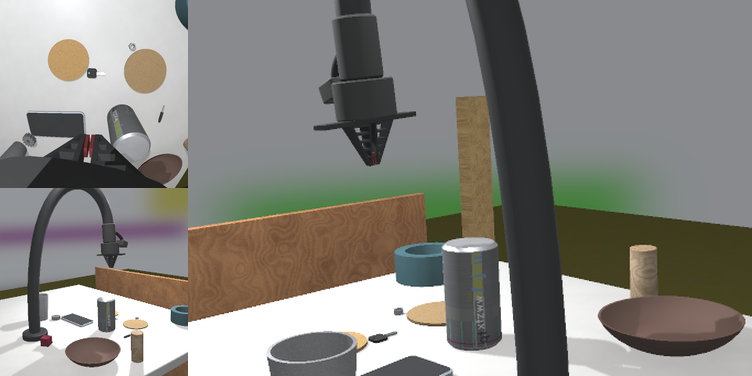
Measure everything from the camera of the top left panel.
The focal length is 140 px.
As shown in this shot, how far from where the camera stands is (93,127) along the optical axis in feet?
1.11

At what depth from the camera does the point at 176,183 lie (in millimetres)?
424

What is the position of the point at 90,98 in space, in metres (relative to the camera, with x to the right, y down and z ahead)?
(-0.008, 0.010, 0.314)

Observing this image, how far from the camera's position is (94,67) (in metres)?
0.29

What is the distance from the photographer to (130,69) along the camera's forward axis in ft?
0.95

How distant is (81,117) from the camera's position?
1.049ft

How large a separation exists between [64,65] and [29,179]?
0.28 m

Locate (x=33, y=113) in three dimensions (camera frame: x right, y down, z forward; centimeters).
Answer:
(-14.5, 4.5, 31.9)

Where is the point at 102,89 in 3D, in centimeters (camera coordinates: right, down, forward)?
(1.8, -0.9, 30.8)

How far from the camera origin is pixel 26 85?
30.7 cm

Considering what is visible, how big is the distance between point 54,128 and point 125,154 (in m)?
0.19

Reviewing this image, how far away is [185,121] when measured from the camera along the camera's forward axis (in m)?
0.33

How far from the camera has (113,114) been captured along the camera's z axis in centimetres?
28.5

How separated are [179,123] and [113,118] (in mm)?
206

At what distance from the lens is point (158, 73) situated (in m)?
0.29
